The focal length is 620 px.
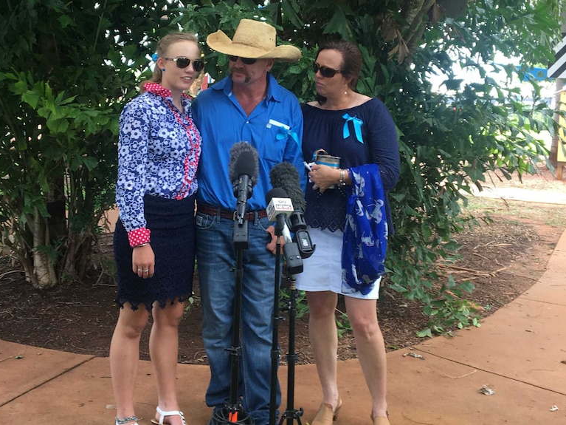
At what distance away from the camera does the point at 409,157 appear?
13.9 ft

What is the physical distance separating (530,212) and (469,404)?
7690 mm

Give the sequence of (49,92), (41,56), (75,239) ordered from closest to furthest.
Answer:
1. (49,92)
2. (41,56)
3. (75,239)

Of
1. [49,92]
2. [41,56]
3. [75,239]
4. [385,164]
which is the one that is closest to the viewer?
[385,164]

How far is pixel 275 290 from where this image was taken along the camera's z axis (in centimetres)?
262

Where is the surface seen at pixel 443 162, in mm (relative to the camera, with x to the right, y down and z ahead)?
(1178, -364, 4581)

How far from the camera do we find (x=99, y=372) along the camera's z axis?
158 inches

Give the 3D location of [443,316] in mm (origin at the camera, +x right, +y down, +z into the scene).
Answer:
(1308, 850, 5088)

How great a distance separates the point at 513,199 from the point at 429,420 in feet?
31.3

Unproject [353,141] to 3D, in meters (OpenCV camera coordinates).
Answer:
(0.36, -0.36, 3.13)

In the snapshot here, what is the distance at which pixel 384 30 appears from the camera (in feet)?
14.0

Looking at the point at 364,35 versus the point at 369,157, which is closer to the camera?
the point at 369,157

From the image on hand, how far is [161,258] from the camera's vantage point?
3.01 m

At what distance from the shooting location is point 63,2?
411 cm

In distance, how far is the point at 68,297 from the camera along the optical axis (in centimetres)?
539

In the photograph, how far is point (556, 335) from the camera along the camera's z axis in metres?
4.94

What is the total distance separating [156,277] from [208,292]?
0.31m

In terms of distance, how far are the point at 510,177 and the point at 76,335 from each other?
11.5ft

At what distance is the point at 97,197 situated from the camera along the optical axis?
5390 millimetres

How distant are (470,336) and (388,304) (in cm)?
87

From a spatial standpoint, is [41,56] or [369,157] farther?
[41,56]

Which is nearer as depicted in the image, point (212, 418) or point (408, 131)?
point (212, 418)

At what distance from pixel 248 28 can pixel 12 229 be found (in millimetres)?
3318
